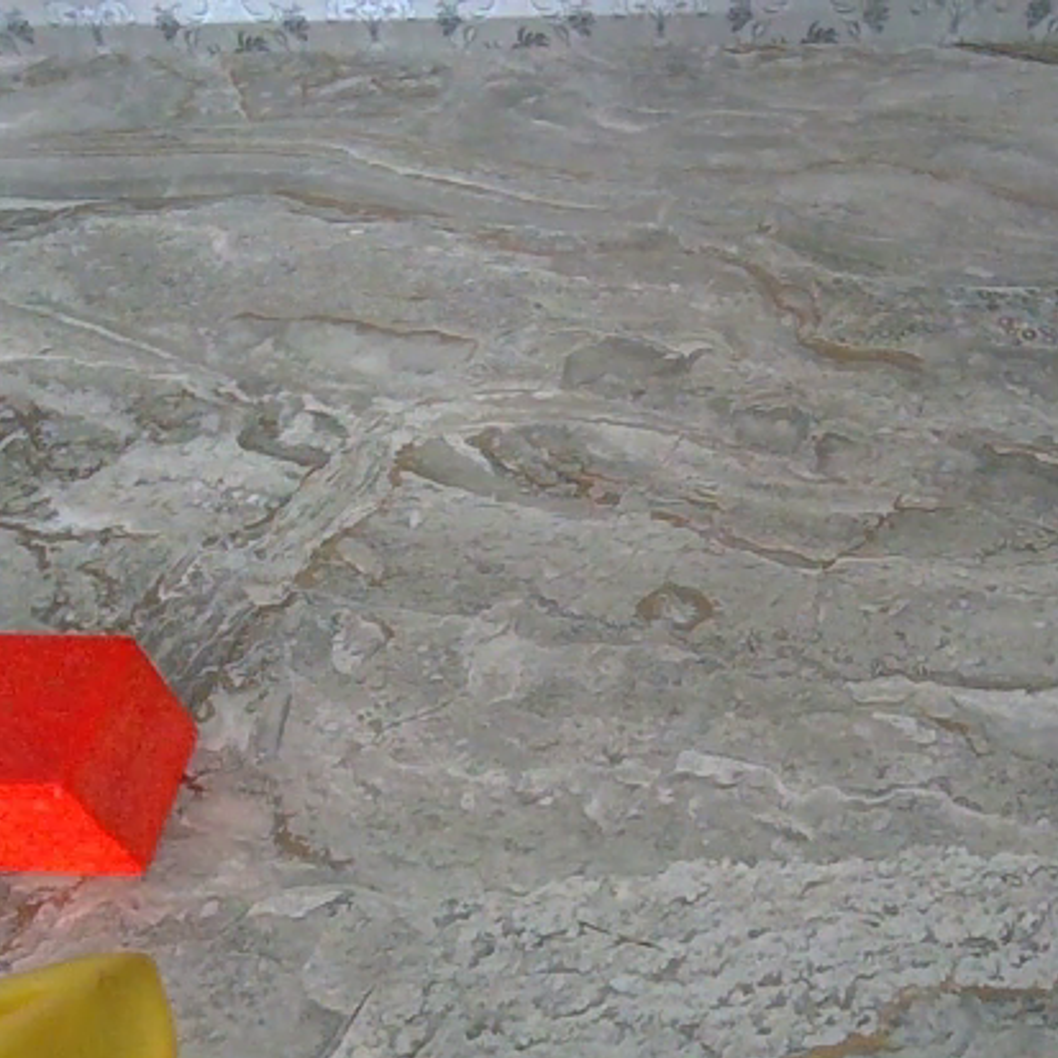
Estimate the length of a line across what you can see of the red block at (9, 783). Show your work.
Actual size ≈ 3.8 cm
Opposite edges: (8, 870), (12, 636)
Apparent size = √((12 − 8)² + (870 − 636)²) = 234 px
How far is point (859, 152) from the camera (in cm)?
31.2
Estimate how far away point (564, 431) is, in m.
0.233
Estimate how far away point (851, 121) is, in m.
0.324
